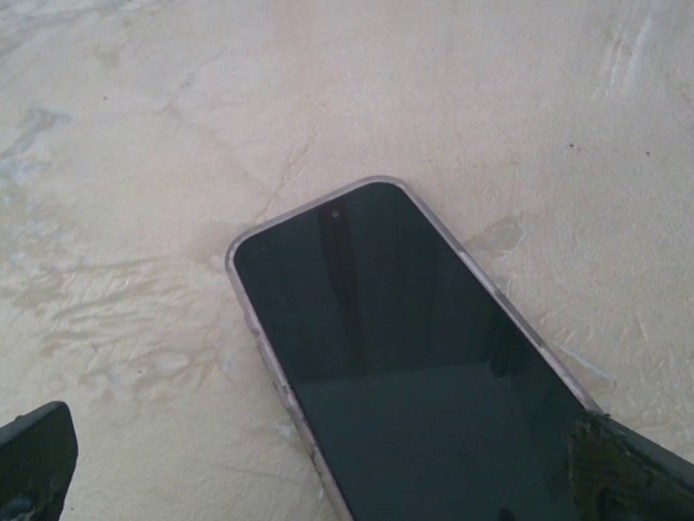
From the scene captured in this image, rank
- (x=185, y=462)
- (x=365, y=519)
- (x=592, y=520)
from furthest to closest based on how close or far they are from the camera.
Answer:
(x=185, y=462)
(x=365, y=519)
(x=592, y=520)

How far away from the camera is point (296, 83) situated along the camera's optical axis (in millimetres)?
264

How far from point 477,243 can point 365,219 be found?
0.139 ft

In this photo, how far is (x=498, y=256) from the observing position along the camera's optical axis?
0.186 metres

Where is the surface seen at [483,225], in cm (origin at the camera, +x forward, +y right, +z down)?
(19.6, 5.2, -1.3)

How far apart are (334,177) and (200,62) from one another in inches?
5.10

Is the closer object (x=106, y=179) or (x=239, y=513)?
(x=239, y=513)

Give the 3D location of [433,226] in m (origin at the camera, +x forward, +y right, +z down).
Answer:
(0.183, 0.031, -0.012)

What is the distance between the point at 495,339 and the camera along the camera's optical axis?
15.6 centimetres

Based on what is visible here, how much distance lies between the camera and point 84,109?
0.271 m

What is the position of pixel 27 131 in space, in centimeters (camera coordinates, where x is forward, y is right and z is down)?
(26.4, -17.3, -7.0)

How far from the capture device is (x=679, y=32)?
0.839 feet

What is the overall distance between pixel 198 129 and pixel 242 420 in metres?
0.153

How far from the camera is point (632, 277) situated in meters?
0.176

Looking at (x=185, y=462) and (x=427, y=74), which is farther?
(x=427, y=74)

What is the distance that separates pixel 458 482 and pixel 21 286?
0.592 ft

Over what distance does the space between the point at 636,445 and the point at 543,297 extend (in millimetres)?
102

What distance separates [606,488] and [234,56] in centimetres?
27.6

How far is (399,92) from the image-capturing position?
251 mm

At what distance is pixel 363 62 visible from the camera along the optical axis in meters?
0.269

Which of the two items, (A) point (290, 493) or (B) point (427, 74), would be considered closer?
(A) point (290, 493)

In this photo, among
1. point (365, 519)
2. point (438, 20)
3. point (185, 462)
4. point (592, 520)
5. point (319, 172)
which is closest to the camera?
point (592, 520)

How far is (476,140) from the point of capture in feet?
0.737
